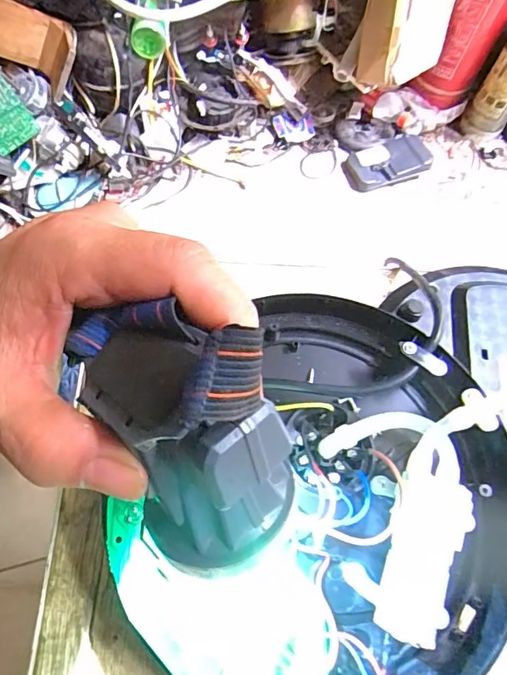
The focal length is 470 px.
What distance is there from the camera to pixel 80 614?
0.263 meters

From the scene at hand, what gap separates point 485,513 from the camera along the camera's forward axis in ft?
0.908

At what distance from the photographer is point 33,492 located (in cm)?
71.2

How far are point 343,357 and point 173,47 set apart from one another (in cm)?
92.0

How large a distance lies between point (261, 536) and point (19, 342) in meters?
0.106

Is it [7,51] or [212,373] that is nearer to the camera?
[212,373]

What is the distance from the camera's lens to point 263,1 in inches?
34.50

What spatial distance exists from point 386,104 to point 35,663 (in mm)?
1190

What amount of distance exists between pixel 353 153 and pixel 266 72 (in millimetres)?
260

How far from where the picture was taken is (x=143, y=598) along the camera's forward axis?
0.232 meters

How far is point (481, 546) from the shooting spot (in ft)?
0.896

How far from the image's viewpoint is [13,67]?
90.8cm

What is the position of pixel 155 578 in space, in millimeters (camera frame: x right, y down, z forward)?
(-50, 120, 238)

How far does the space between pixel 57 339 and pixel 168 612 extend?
15.5 centimetres

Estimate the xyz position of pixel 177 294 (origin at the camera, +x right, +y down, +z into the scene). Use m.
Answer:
(-0.024, -0.013, 0.142)

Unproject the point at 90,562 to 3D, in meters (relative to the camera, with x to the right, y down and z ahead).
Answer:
(-0.097, 0.131, 0.276)

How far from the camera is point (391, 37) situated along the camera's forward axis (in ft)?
2.870

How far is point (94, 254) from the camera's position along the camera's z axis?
0.143 metres

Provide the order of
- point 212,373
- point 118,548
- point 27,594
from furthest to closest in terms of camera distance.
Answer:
point 27,594 > point 118,548 > point 212,373

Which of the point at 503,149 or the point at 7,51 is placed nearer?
the point at 7,51

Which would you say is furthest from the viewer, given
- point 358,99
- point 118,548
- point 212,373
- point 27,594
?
point 358,99

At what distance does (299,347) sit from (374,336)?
0.155ft

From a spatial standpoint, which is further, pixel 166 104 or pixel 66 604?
pixel 166 104
